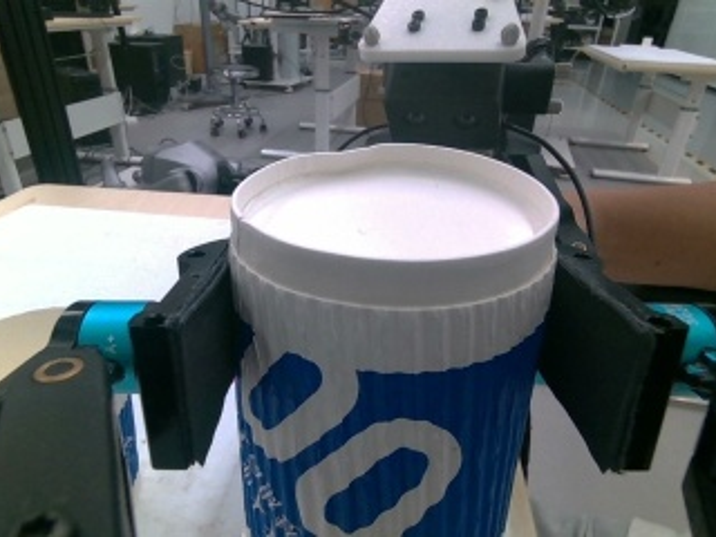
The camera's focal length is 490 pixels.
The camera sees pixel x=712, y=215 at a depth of 28 centimeters.
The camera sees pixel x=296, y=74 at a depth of 474 centimeters.
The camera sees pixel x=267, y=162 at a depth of 267 centimeters.
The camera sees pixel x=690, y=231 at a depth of 28 centimeters.
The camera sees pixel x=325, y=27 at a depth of 141 centimeters.
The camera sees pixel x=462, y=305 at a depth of 7 centimeters.
